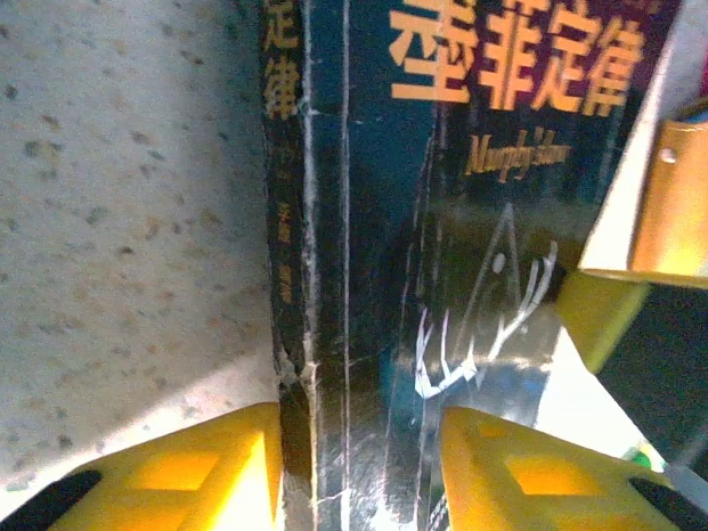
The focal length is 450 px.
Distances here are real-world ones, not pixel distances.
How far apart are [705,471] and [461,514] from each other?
0.343 ft

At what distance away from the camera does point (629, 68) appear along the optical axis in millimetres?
140

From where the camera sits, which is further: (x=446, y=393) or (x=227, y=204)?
(x=446, y=393)

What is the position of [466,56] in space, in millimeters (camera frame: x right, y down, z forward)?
(22, -40, 84)

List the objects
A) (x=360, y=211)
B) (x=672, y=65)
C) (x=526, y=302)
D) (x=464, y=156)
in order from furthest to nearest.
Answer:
(x=672, y=65)
(x=526, y=302)
(x=464, y=156)
(x=360, y=211)

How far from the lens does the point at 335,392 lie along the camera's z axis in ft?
0.266

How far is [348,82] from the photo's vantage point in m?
0.065

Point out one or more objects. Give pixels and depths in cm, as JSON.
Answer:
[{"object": "book", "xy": [369, 278], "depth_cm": 8.0}]

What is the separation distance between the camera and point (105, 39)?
0.067 meters

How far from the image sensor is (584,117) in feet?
0.430

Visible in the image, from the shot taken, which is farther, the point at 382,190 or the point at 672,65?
the point at 672,65

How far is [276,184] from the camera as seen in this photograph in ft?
0.232

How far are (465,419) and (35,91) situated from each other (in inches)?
3.42

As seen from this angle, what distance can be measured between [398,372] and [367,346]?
0.050 feet

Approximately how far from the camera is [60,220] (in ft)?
0.236

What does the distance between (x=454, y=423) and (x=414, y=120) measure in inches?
2.19

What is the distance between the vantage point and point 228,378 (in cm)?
10.5

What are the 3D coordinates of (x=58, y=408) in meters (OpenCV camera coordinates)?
(-0.055, 0.027, 0.082)
